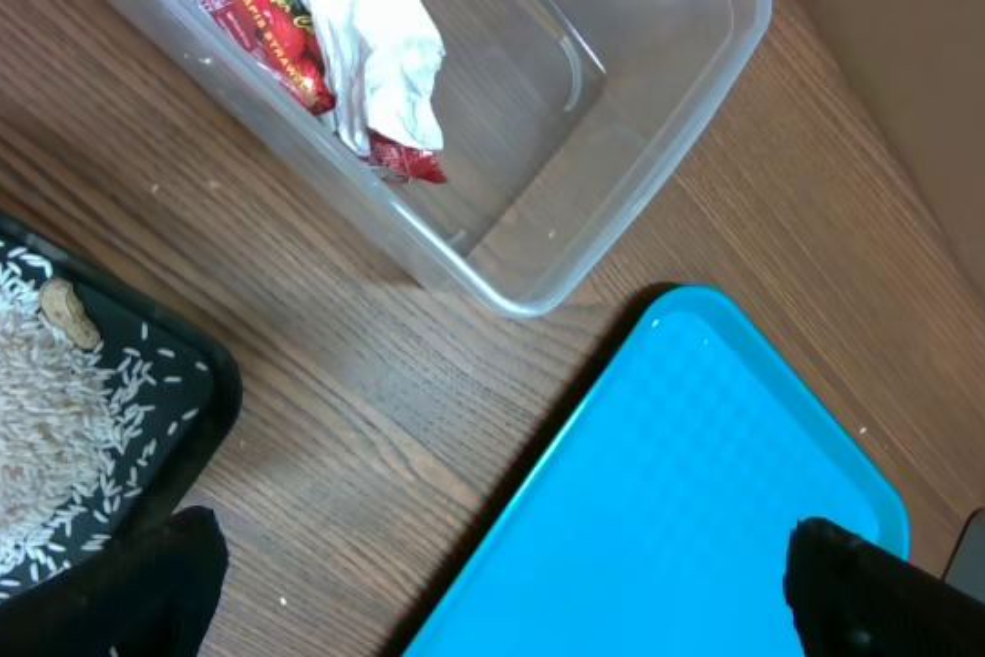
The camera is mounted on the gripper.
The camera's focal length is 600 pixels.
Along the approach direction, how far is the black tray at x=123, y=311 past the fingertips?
5.4 in
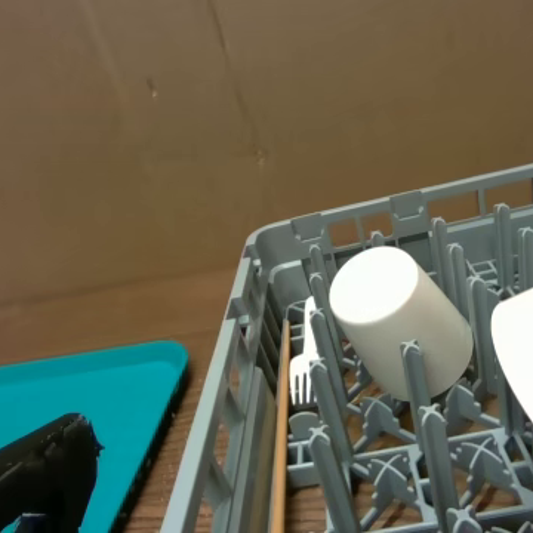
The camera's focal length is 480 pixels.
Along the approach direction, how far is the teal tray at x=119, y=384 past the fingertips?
11.7 in
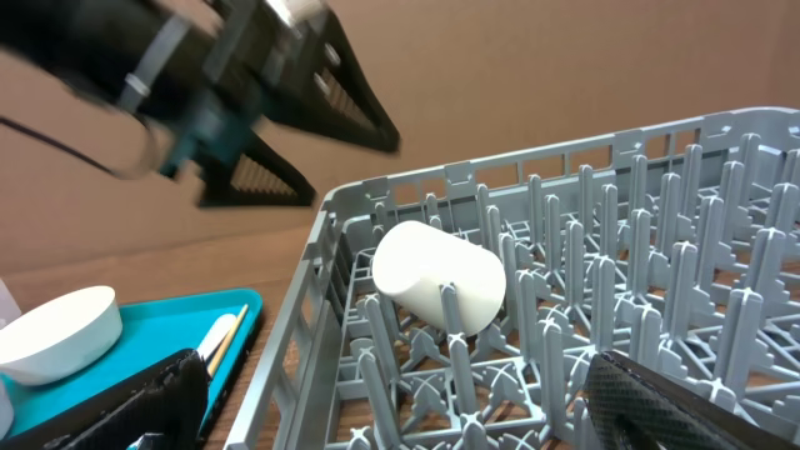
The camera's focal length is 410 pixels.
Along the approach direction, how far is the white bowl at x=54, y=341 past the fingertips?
9.1 in
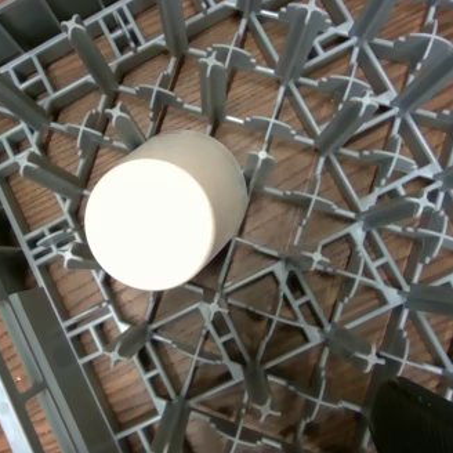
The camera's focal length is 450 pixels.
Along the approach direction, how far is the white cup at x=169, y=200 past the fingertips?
4.0 in
